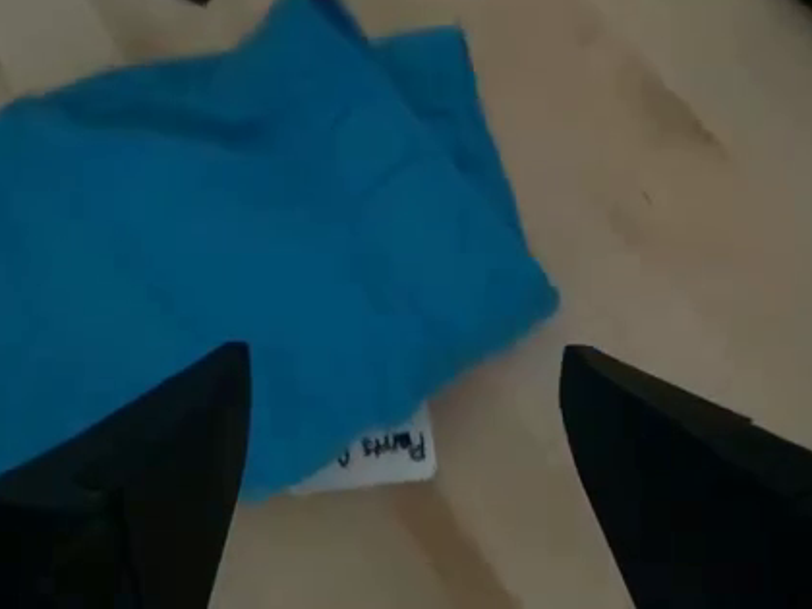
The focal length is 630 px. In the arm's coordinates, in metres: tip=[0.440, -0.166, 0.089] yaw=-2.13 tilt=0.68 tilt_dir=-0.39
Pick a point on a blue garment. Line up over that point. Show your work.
Blue garment: at (252, 194)
Going straight down, the gripper lands at: (440, 419)
Offset right in the picture ≈ -0.055 m
Offset up in the picture ≈ 0.068 m
Picture right, in the arm's axes = (cos(yaw), sin(yaw)) = (cos(-2.13), sin(-2.13)) = (-0.531, -0.848)
Picture up, in the arm's axes = (-sin(yaw), cos(yaw)) = (0.848, -0.531)
Move = offset right · picture right + offset up · picture up = -0.055 · (-0.531, -0.848) + 0.068 · (0.848, -0.531) = (0.087, 0.011) m
Goal = tip + move = (0.440, -0.166) + (0.087, 0.011) = (0.527, -0.155) m
Distance to move = √(0.087² + 0.011²) = 0.088 m
Already lined up (within 0.02 m)? 0.088 ≥ 0.02, so no
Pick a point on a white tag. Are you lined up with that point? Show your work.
White tag: at (389, 457)
Going straight down, the gripper lands at: (440, 419)
Offset right in the picture ≈ -0.016 m
Offset up in the picture ≈ -0.011 m
Picture right, in the arm's axes = (cos(yaw), sin(yaw)) = (cos(-2.13), sin(-2.13)) = (-0.531, -0.848)
Picture up, in the arm's axes = (-sin(yaw), cos(yaw)) = (0.848, -0.531)
Move = offset right · picture right + offset up · picture up = -0.016 · (-0.531, -0.848) + (-0.011) · (0.848, -0.531) = (-0.001, 0.019) m
Goal = tip + move = (0.440, -0.166) + (-0.001, 0.019) = (0.439, -0.147) m
Distance to move = √((-0.001)² + 0.019²) = 0.019 m
Lined up (within 0.02 m)? 0.019 < 0.02, so yes
